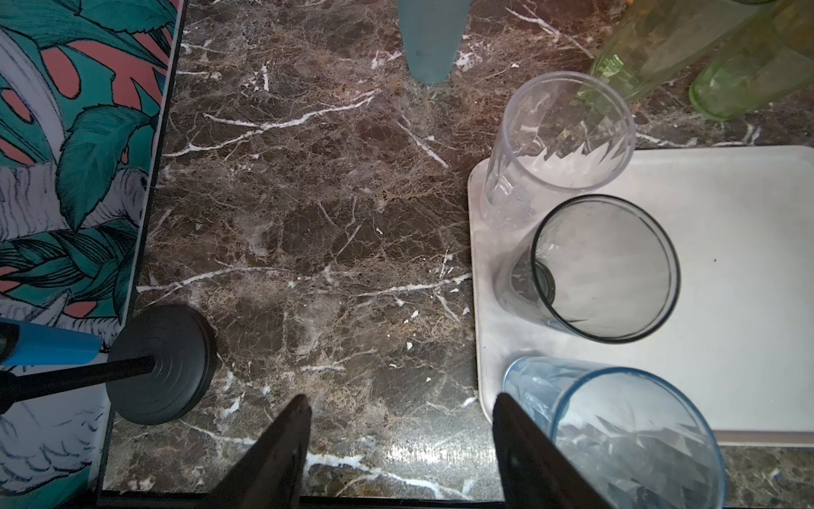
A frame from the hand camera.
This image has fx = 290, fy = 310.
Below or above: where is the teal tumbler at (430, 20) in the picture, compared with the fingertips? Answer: above
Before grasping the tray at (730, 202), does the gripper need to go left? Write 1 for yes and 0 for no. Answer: 0
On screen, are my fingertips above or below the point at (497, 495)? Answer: above
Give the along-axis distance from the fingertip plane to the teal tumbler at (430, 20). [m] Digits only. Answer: 0.286
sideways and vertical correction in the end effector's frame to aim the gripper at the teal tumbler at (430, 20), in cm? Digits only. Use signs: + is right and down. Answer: [+3.1, -14.8]
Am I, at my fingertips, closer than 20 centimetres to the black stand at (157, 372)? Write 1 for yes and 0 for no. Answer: 0
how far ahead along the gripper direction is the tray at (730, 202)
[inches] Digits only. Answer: 9.0
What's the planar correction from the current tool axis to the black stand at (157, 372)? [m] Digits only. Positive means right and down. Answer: [-0.247, +0.150]
